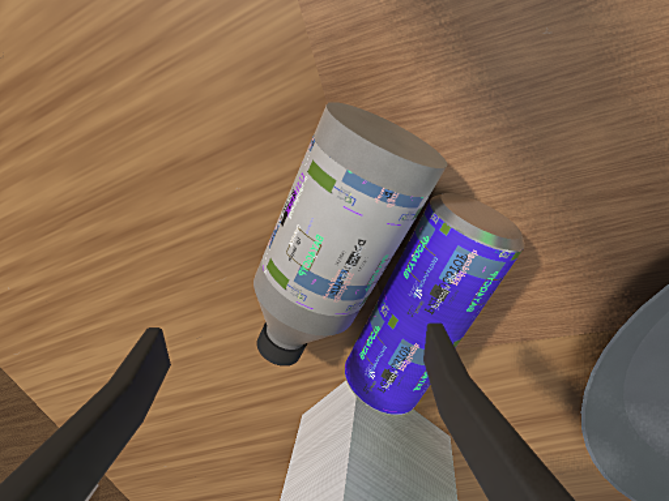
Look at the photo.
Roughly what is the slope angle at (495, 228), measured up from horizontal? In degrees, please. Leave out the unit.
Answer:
89
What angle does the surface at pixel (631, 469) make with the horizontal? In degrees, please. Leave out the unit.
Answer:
34
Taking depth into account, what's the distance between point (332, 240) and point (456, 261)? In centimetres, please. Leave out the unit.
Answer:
6.2
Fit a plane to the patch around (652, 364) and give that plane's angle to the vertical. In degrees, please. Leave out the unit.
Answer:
90
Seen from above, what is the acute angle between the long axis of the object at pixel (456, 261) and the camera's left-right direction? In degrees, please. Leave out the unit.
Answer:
70
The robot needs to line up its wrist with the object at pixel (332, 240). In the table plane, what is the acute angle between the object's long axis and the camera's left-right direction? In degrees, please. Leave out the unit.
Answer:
66
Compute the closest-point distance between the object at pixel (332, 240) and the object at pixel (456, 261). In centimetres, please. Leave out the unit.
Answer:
0.5
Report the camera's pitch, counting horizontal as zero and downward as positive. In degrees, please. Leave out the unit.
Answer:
61
